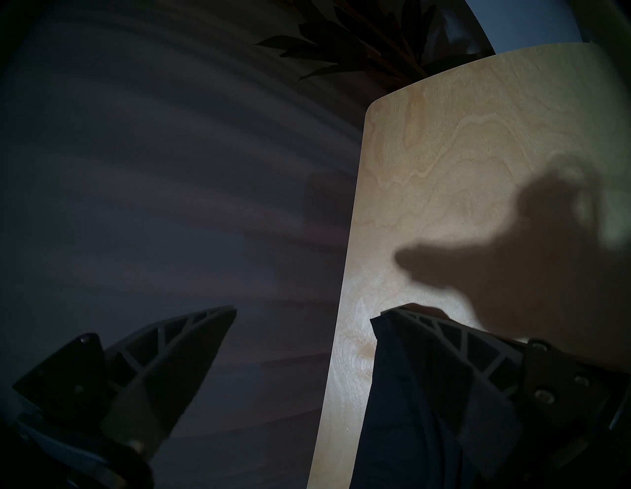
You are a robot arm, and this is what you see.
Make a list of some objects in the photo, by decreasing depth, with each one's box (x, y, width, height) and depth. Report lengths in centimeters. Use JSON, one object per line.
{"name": "green leafy plant", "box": [257, 0, 230, 91], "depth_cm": 69.2}
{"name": "gray curtain", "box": [0, 0, 383, 488], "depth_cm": 59.0}
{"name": "black cloth", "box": [350, 314, 128, 175], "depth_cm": 20.1}

